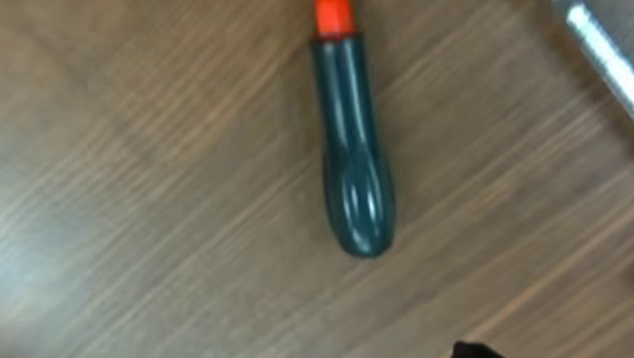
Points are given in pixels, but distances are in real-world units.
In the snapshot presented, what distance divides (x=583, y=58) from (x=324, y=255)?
109mm

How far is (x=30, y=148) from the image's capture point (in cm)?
22.3

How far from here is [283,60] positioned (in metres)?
0.220

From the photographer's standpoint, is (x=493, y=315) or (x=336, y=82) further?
(x=493, y=315)

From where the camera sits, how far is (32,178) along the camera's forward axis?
8.93 inches

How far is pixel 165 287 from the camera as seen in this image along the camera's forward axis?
0.243 metres

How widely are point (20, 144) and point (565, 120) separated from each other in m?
0.191

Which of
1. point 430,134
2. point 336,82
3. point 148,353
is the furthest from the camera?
point 148,353

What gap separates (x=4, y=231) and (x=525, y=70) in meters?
0.195

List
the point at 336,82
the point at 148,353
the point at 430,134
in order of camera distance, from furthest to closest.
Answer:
the point at 148,353
the point at 430,134
the point at 336,82

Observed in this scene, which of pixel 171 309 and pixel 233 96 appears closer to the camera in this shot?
pixel 233 96

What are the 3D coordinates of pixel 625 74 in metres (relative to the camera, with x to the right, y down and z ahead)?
(0.096, -0.034, 0.221)

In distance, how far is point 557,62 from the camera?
0.740ft

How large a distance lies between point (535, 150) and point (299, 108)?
0.082 metres

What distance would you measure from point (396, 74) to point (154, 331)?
0.133 metres

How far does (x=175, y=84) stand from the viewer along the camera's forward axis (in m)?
0.220

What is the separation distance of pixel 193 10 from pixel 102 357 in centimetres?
14.0

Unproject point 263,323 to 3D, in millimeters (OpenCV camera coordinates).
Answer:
(-21, 55, 249)

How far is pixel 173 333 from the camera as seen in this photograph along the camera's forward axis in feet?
0.816

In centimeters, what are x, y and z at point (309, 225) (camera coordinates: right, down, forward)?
(-0.4, 1.7, 23.8)

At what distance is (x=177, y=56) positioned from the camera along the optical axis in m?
0.217

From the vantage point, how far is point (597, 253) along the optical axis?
9.75 inches
